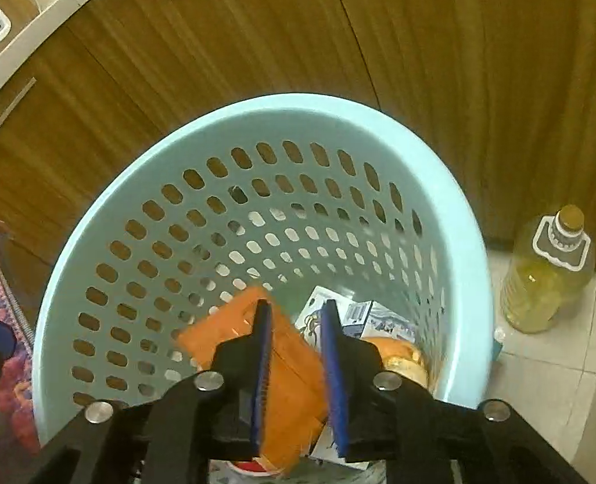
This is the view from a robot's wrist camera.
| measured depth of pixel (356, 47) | 42cm |
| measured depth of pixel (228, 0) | 42cm |
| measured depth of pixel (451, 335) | 10cm |
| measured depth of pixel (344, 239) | 29cm |
